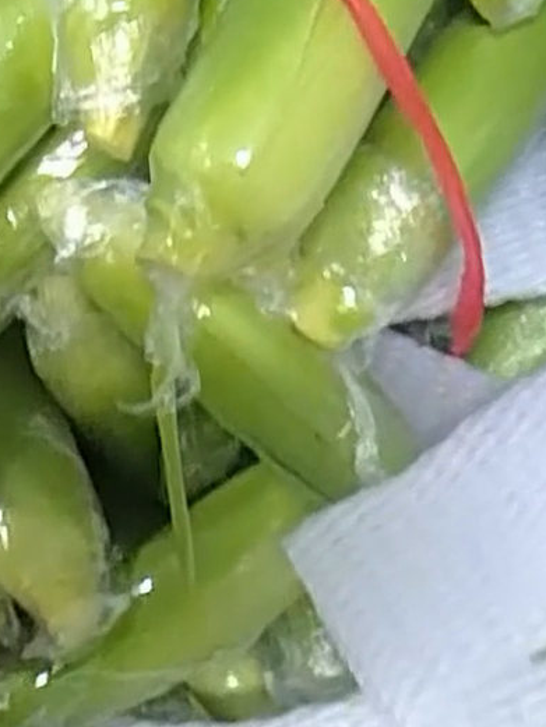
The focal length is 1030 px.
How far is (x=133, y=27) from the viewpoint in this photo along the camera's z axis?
0.324 m

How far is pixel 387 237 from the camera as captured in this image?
0.361m

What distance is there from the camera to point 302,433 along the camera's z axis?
0.394 meters

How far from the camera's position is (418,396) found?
1.464ft

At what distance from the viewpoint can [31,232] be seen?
15.59 inches

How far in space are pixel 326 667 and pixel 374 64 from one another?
0.263m

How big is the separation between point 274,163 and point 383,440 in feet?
0.416

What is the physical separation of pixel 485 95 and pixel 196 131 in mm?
130

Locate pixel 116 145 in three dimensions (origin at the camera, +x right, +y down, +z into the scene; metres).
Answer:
(-0.052, -0.072, 0.331)

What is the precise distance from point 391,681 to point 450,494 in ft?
0.213

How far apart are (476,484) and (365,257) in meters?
0.087

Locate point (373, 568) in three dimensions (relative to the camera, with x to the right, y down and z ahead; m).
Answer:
(0.032, 0.066, 0.357)

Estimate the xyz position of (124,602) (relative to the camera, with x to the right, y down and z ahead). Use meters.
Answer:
(-0.058, 0.092, 0.413)

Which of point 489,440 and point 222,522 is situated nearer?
point 489,440

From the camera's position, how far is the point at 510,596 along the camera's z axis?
0.351 m

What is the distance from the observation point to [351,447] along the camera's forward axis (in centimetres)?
38.9

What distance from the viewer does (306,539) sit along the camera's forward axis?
364 mm

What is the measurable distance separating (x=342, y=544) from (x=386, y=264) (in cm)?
9.6

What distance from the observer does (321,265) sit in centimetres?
36.7
